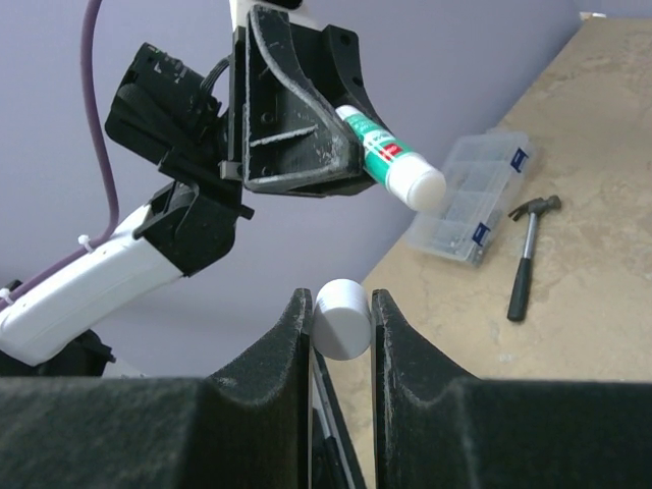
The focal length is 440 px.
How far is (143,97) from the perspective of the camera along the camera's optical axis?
11.89 inches

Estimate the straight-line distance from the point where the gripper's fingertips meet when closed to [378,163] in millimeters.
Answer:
72

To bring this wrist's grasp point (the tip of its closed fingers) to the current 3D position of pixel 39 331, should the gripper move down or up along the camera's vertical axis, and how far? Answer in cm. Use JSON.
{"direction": "down", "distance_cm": 4.8}

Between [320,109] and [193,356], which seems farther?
[193,356]

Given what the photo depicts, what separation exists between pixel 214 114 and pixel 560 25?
2.194 ft

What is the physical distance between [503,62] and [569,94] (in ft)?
0.464

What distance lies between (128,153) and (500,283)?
1.826 feet

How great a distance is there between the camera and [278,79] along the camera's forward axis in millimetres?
241

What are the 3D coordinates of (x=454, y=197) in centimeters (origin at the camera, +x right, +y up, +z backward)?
(19.1, 7.0, -64.5)

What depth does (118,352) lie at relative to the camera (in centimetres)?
82.2

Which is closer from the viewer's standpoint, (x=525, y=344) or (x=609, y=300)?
(x=609, y=300)

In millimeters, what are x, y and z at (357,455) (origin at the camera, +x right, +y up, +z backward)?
(43, -294, -607)

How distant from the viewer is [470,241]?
1.897 ft

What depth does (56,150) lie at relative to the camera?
0.647 metres

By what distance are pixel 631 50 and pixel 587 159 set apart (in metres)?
0.176

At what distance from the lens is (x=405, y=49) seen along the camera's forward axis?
0.680m

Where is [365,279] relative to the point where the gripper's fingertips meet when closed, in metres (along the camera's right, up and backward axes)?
(0.066, -0.036, -0.660)

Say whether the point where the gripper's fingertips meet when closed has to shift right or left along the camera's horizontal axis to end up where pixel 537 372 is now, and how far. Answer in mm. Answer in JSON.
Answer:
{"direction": "right", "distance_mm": 220}

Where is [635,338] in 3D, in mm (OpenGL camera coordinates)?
(291, -89, -396)

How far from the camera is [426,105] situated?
2.386ft

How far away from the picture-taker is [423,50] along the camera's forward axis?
686 mm

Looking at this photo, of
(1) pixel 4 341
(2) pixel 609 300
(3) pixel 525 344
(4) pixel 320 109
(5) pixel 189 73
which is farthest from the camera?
(3) pixel 525 344

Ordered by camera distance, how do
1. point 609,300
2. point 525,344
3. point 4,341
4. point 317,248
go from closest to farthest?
point 4,341, point 609,300, point 525,344, point 317,248

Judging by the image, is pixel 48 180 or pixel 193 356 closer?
pixel 48 180

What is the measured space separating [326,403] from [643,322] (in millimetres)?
473

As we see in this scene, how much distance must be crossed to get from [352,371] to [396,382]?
64.5 cm

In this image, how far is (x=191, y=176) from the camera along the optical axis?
13.21 inches
